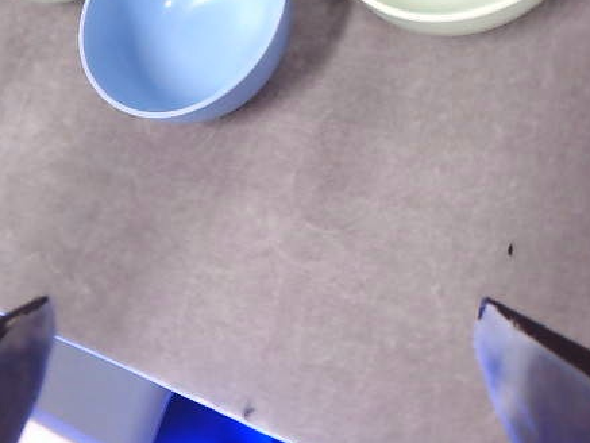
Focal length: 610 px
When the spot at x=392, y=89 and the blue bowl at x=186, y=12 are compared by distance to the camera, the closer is the spot at x=392, y=89.
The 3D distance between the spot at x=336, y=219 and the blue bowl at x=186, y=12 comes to 181 mm.
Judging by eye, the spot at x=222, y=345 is 354 mm from the camera.
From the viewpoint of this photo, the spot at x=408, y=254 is 330 mm away.
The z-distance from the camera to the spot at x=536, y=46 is 330 mm.
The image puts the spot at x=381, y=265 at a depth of 334 mm.
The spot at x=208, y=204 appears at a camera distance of 377 mm.
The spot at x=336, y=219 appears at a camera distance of 347 mm.
